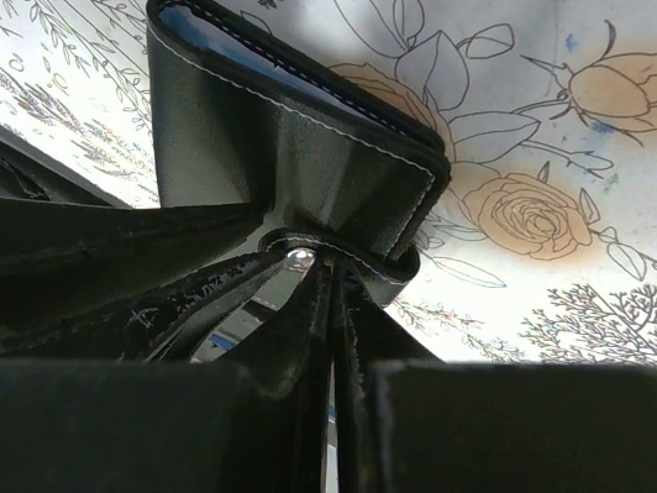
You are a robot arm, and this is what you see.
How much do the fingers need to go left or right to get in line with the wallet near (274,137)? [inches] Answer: Around 0.5 in left.
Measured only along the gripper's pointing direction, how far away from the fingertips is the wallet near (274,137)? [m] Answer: Close to 0.008 m.
